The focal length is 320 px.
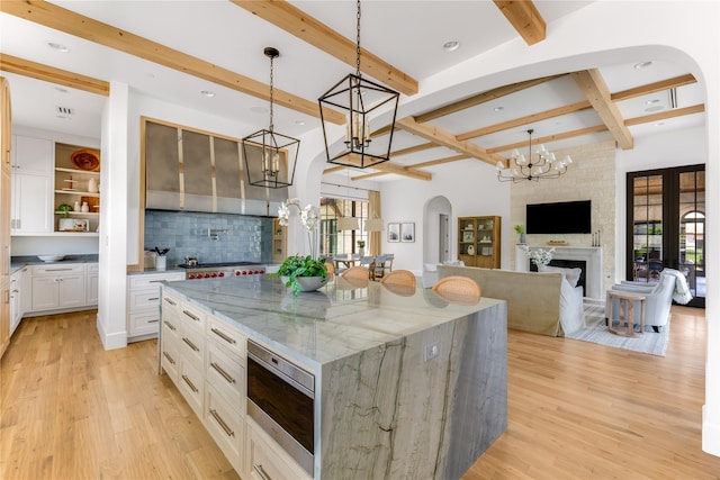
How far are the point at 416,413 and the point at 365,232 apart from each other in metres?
9.63

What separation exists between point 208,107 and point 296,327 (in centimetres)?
402

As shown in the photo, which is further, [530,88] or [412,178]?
[412,178]

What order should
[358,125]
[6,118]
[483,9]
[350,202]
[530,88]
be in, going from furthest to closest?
[350,202] > [530,88] > [6,118] > [483,9] > [358,125]

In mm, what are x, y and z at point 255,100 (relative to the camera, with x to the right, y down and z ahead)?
(-1316, -1764, 4062)

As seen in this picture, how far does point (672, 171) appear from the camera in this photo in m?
6.00

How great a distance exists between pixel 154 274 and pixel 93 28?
8.49 ft

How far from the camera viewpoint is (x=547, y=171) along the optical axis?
272 inches

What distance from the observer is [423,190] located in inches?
389

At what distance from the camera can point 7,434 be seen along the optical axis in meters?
2.07

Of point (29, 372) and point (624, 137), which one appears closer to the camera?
point (29, 372)

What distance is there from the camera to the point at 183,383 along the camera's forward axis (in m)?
2.31

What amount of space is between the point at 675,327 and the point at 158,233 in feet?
24.4

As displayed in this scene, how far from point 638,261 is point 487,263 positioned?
291cm

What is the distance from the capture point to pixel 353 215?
10.7m

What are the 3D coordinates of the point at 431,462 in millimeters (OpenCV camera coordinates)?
(337, 1052, 1517)

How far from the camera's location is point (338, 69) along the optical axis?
130 inches

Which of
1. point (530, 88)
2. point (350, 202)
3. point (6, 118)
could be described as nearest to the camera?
point (6, 118)

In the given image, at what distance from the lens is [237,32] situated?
2.72 metres

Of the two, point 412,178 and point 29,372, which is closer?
point 29,372

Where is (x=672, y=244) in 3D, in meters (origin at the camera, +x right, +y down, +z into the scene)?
(5.82, 0.08, 5.99)

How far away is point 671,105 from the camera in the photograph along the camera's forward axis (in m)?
4.69

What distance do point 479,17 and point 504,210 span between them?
20.5ft
